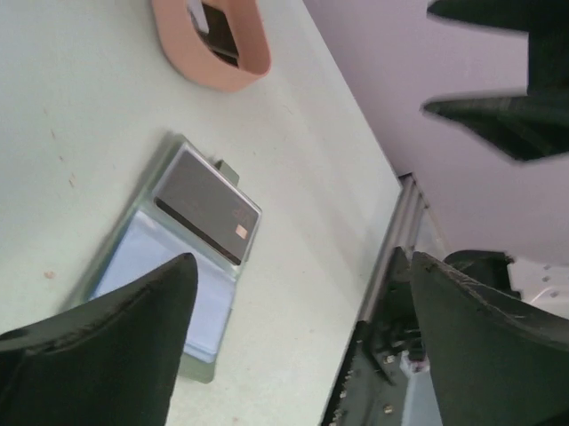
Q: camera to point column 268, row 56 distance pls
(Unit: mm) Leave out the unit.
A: 369
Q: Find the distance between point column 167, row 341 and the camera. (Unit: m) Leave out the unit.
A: 0.118
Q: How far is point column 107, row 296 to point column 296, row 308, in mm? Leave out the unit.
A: 278
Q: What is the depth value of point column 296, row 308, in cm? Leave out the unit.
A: 36.5
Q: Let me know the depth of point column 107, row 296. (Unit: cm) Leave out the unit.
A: 10.1
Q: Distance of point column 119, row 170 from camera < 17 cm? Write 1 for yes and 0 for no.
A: 0
